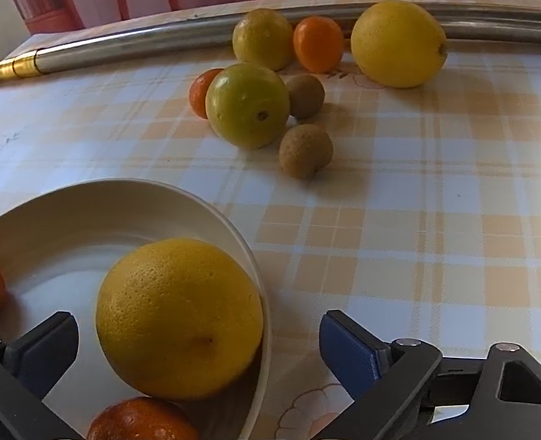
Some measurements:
Q: At which pixel can you see a big lemon, and how far away, in millimeters?
A: (181, 319), 117 mm
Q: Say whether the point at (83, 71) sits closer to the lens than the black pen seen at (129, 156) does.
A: Not in this picture.
Q: Range to the bowl seen at (99, 191)? Report lengths in millimeters.
A: 219 mm.
